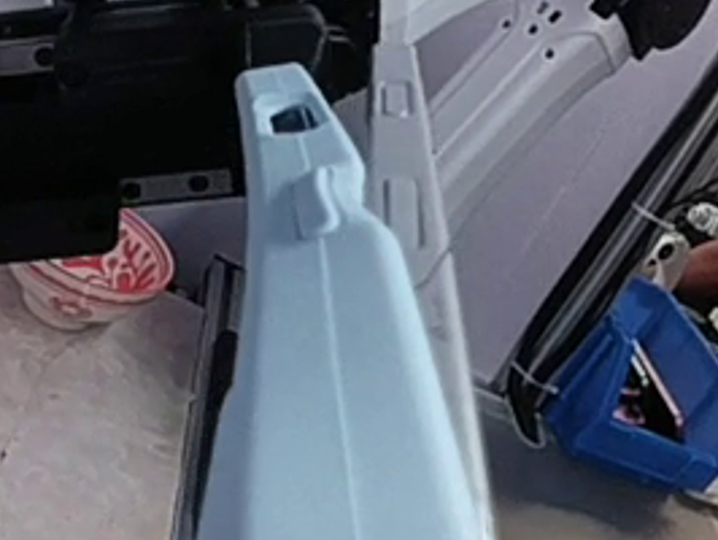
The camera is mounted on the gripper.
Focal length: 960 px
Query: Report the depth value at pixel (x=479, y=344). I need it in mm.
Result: 835mm
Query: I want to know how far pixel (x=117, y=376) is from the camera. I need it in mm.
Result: 574mm
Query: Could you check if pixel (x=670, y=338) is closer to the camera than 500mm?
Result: nope
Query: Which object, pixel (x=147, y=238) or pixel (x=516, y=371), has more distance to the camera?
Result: pixel (x=516, y=371)
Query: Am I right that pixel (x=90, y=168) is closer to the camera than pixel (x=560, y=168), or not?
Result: yep
